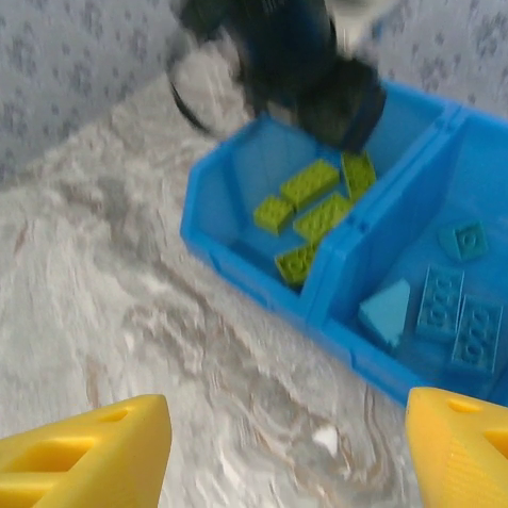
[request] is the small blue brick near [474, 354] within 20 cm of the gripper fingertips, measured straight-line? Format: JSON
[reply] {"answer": false}
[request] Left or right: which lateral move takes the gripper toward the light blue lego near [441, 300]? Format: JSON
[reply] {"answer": "right"}
